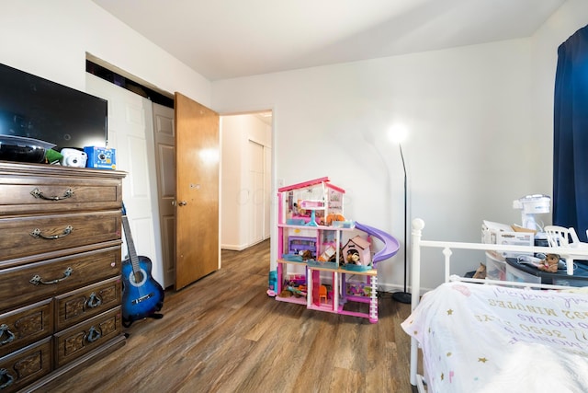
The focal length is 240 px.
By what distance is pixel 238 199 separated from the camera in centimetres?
429

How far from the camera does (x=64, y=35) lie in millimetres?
1691

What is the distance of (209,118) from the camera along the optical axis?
2.98m

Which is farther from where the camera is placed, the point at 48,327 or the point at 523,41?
the point at 523,41

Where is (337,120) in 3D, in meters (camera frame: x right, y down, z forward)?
(0.50, -0.87, 2.76)

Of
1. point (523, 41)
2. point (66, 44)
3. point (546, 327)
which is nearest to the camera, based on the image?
point (546, 327)

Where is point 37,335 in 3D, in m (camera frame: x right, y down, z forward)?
(-1.32, 0.72, 1.24)

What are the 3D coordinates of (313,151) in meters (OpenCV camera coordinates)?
(0.23, -0.53, 2.85)

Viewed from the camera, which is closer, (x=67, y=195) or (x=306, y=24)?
(x=67, y=195)

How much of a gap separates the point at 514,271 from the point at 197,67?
3.55 meters

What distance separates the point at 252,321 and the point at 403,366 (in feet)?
3.82

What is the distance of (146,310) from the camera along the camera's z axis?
1987 mm

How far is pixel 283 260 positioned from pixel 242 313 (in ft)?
1.96

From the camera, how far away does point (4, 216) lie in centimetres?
114

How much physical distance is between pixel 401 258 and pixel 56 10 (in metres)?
3.51

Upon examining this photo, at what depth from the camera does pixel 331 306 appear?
221 cm

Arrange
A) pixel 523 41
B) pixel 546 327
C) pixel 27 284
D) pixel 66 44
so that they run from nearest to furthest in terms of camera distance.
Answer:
pixel 546 327 < pixel 27 284 < pixel 66 44 < pixel 523 41

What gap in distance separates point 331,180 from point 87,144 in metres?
2.20

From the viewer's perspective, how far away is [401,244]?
2588 mm

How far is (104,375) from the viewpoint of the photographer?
4.63 ft

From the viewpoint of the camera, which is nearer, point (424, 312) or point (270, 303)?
point (424, 312)

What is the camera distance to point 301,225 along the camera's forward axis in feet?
7.63

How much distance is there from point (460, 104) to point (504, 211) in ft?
3.70
